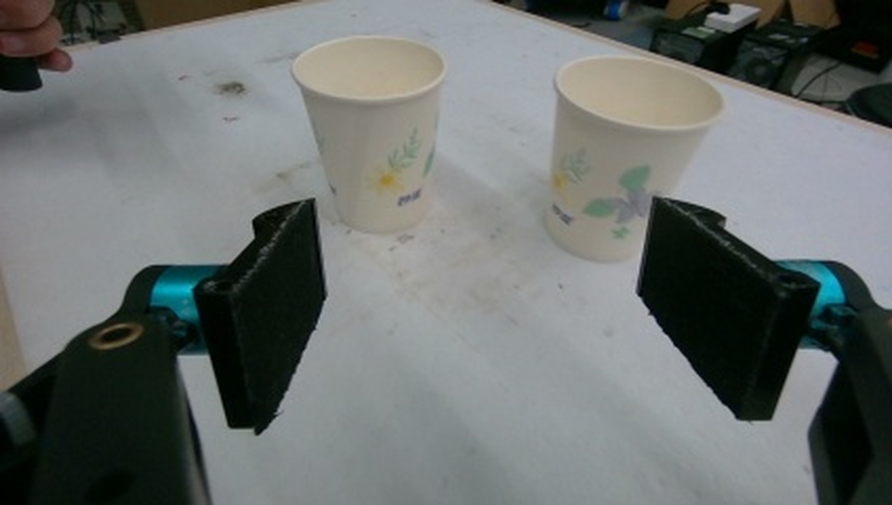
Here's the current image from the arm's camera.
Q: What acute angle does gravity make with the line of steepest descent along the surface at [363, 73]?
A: 19 deg
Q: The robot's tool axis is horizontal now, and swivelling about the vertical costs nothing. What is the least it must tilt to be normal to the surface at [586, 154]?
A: 7 deg
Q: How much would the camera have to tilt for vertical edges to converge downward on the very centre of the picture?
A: 47 deg
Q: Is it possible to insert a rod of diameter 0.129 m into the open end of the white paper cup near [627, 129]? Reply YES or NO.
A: NO
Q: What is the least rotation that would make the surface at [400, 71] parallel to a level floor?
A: 74 deg
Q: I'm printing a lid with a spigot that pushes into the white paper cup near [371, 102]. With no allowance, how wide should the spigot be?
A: 0.064 m
